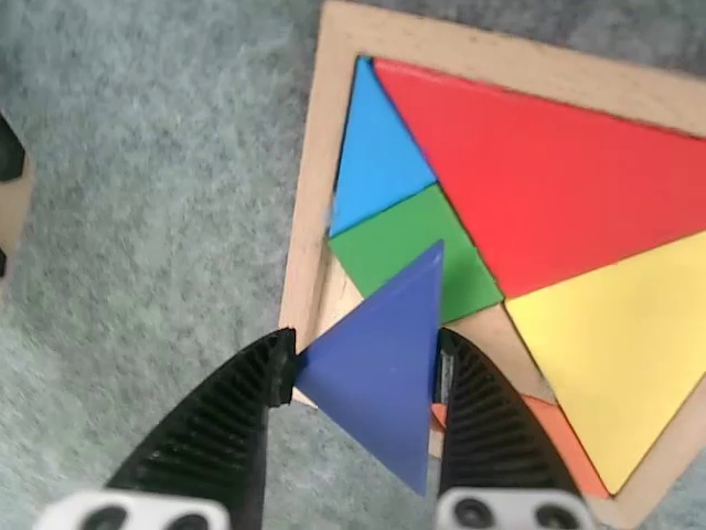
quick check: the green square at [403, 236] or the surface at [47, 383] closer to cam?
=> Of the green square at [403, 236] and the surface at [47, 383], the camera is closer to the green square at [403, 236].
